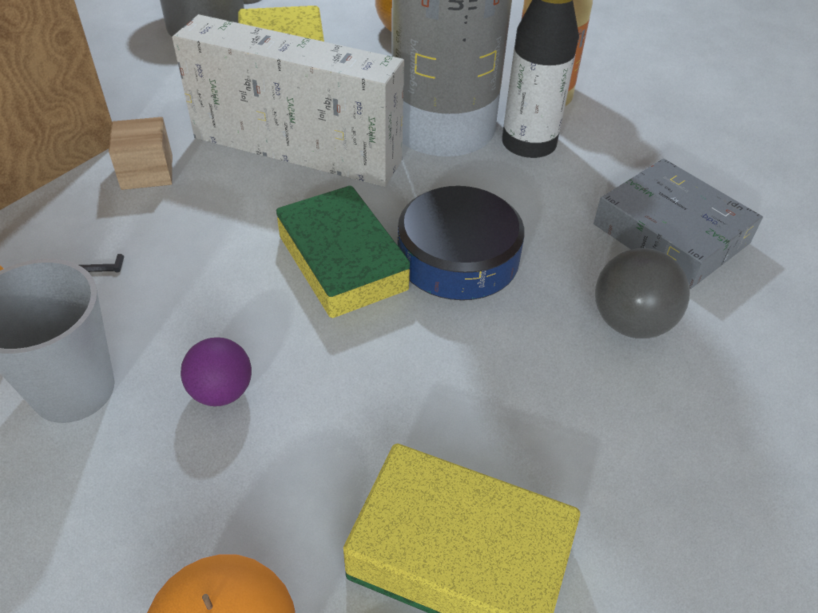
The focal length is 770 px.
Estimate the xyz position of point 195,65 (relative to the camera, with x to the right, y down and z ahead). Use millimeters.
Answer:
(-159, -180, 570)

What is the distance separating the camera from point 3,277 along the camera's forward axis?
41.4 cm

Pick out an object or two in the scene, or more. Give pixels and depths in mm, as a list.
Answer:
- sponge (458, 539): 363 mm
- can (461, 242): 498 mm

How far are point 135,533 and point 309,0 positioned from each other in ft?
1.924

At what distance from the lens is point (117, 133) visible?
1.852 feet

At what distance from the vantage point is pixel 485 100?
591mm

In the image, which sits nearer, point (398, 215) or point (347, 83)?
point (347, 83)

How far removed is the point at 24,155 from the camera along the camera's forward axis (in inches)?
21.88

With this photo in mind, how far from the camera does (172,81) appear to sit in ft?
2.238

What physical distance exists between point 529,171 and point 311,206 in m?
0.184

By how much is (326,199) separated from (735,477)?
314mm

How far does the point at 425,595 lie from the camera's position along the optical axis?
1.173 feet

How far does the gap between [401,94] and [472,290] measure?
0.541 ft

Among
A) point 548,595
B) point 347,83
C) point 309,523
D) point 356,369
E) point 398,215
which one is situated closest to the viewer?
point 548,595

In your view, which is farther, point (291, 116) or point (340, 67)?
point (291, 116)

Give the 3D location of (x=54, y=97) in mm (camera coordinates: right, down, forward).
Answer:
(-256, -151, 554)

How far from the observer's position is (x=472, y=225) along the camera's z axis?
510 millimetres

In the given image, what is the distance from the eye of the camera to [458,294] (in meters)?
0.502
